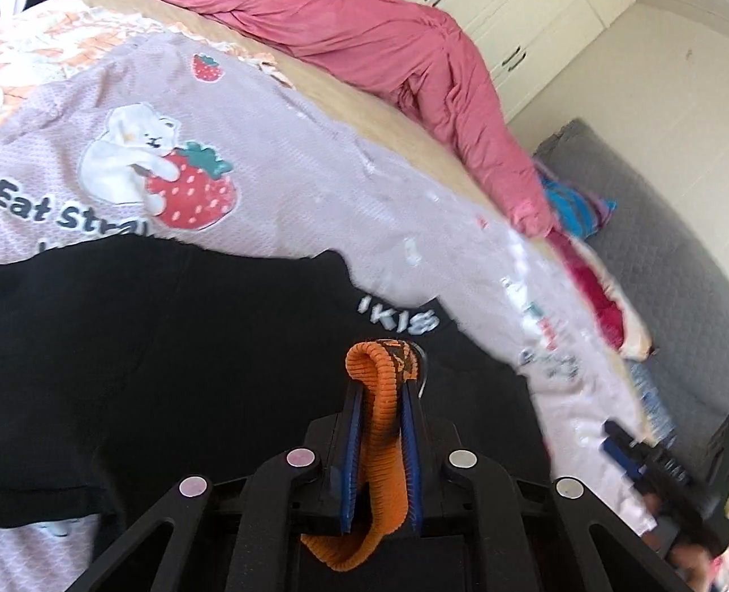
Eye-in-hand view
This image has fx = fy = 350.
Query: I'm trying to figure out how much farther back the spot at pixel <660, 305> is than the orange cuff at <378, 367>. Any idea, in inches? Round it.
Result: 38in.
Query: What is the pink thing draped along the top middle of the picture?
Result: A bunched-up pink blanket or cloth
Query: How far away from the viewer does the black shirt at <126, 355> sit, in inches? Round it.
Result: 5in.
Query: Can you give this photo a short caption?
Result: Gripper holding orange-lined fabric of a black garment on a bed
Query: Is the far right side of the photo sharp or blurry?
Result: Somewhat blurry
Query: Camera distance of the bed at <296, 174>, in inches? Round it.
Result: 14in.
